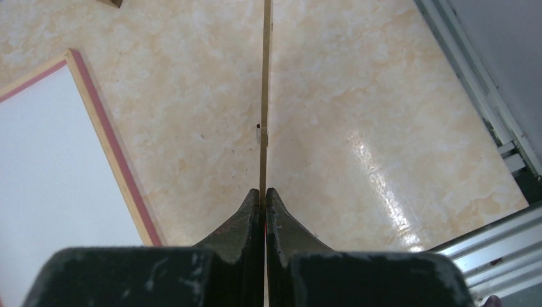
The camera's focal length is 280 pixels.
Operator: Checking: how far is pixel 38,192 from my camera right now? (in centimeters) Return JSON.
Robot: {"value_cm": 48.9}
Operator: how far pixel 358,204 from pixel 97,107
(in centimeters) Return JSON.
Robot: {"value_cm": 45.5}
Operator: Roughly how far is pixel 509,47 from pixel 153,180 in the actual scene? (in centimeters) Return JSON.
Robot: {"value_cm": 55.5}
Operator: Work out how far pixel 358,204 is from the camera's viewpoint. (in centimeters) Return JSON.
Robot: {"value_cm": 41.0}
